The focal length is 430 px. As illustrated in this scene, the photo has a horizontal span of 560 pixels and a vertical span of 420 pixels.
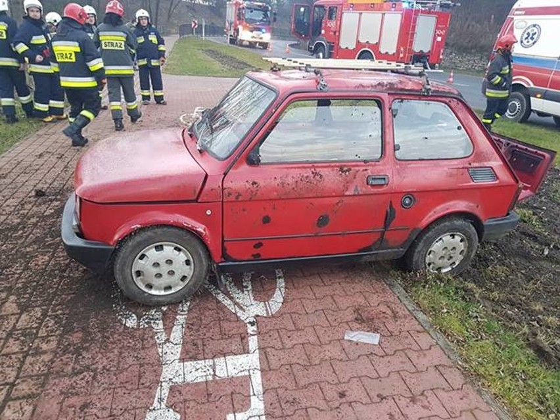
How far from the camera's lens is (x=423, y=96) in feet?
11.6

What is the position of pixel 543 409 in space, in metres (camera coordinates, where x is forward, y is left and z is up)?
(2.70, -1.67, -1.26)

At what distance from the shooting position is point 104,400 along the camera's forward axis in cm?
254

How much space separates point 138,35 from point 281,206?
7.68 m

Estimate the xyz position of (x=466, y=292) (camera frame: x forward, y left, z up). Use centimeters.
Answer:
(382, -167, -74)

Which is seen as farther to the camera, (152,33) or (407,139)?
(152,33)

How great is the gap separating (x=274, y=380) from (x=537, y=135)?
31.0ft

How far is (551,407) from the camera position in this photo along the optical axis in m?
2.72

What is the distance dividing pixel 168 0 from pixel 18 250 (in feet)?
198

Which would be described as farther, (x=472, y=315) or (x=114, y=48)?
(x=114, y=48)

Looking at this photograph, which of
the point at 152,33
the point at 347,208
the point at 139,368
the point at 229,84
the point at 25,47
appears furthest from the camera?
the point at 229,84

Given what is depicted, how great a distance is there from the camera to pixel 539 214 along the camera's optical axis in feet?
18.2

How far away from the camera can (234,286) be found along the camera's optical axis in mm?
3650

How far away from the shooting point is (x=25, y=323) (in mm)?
3066

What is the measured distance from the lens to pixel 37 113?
8.38m

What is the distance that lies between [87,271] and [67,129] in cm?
386

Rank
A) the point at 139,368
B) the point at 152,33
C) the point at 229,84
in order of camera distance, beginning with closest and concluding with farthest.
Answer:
the point at 139,368 < the point at 152,33 < the point at 229,84

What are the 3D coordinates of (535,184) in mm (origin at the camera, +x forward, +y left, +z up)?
(4301, -2574, 258)

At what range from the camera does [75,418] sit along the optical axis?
2418mm

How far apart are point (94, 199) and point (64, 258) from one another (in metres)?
1.25

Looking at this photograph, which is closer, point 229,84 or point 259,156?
point 259,156

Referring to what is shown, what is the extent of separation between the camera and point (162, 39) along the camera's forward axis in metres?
10.2

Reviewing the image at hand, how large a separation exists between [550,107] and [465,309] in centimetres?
884
